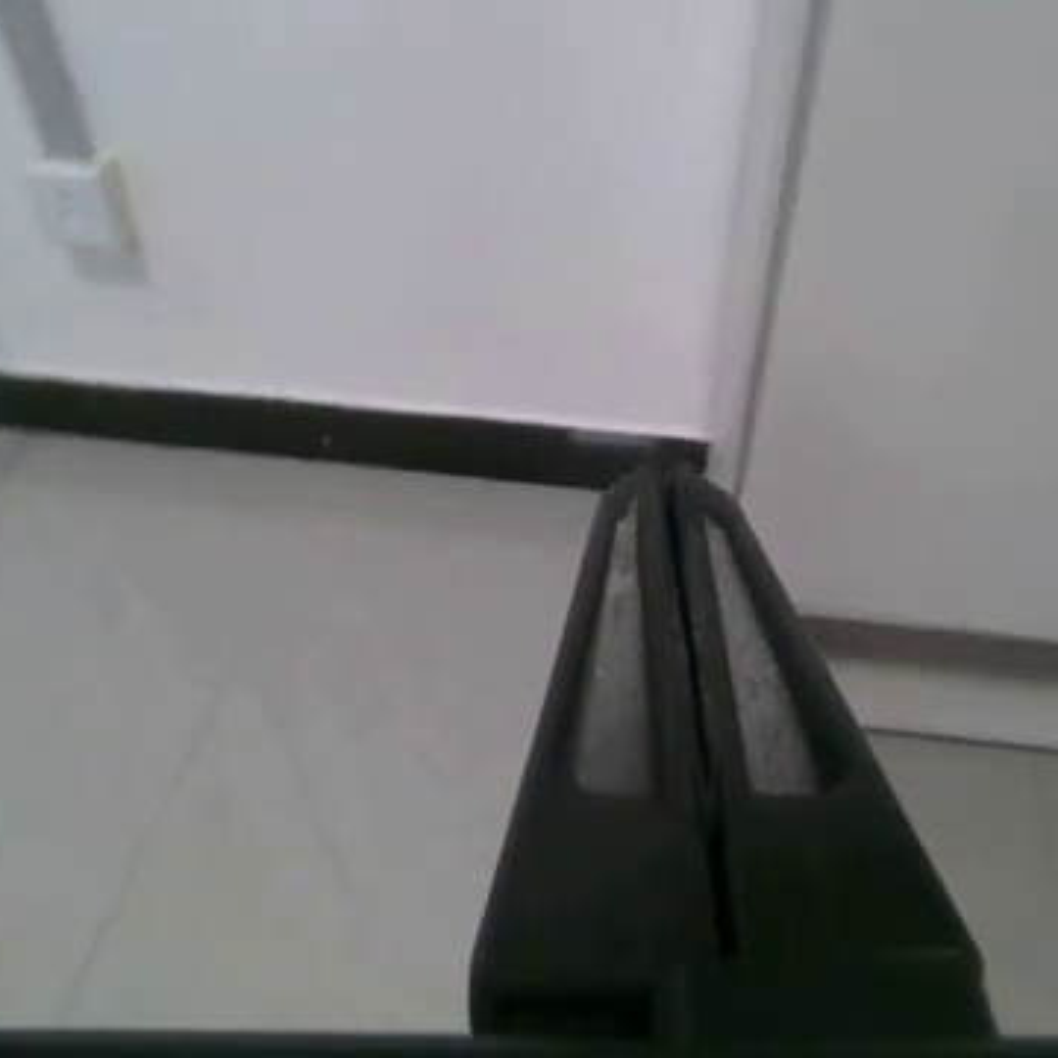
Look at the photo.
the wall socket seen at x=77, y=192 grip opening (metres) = 0.07
